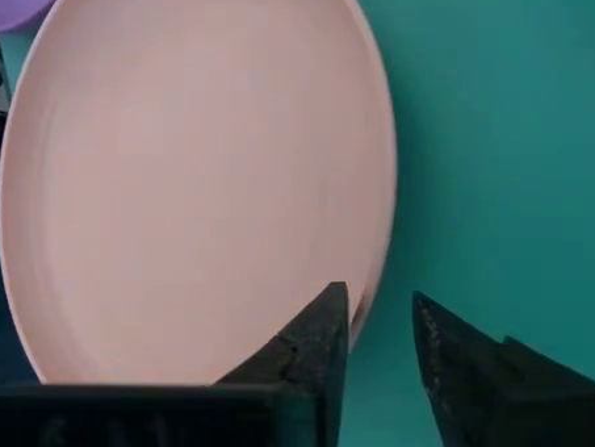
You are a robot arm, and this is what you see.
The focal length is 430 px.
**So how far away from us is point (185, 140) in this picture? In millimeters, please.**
Maybe 186 mm.

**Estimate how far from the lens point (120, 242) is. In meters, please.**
Its depth is about 0.197 m.

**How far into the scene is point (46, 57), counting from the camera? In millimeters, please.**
Approximately 204 mm.

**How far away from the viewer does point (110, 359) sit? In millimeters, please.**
Roughly 185 mm.

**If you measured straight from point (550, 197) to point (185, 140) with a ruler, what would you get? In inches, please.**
~5.6 in

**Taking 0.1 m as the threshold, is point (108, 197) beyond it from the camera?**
yes

